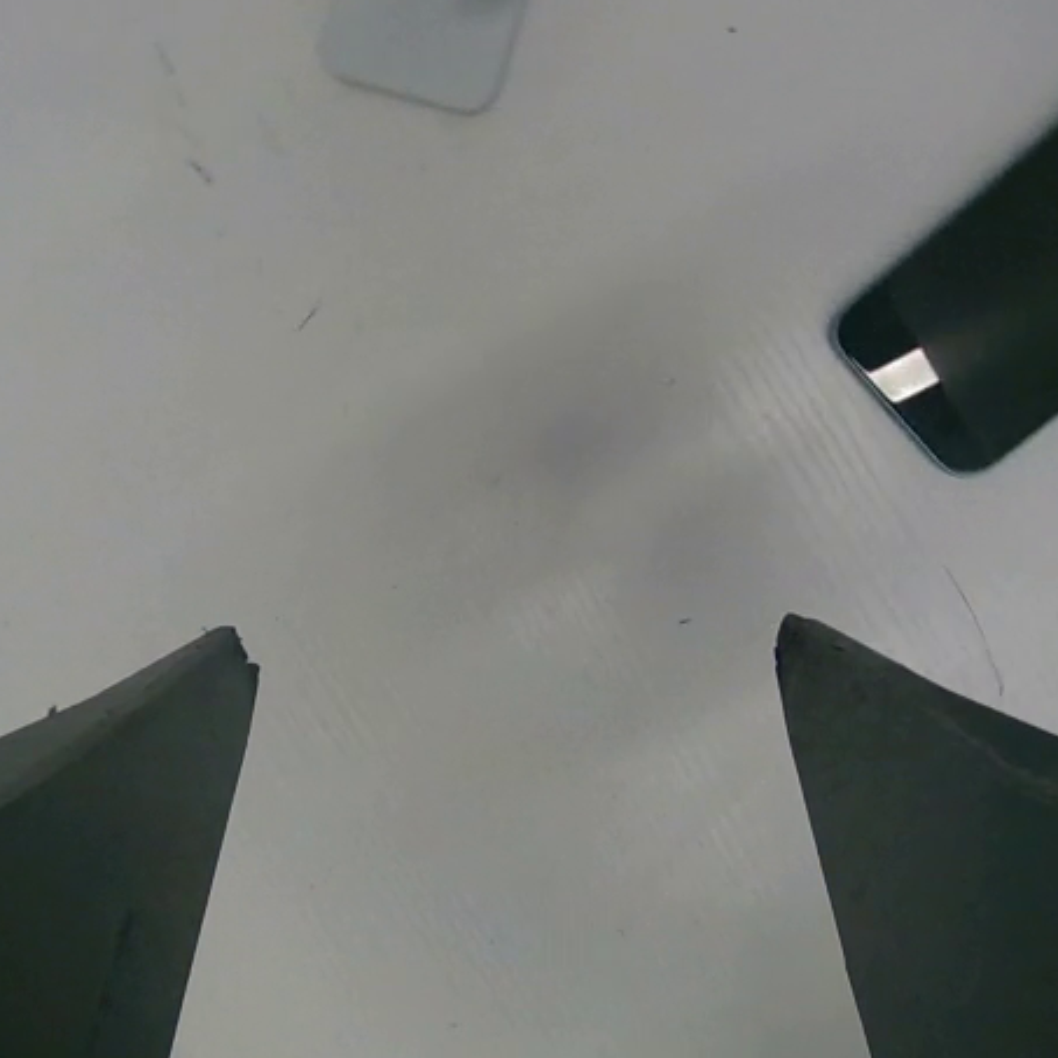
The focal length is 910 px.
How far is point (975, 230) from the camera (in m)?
0.287
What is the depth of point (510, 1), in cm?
30.5
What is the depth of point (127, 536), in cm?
35.7
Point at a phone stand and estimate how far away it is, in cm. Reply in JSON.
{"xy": [430, 29], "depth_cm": 31.0}
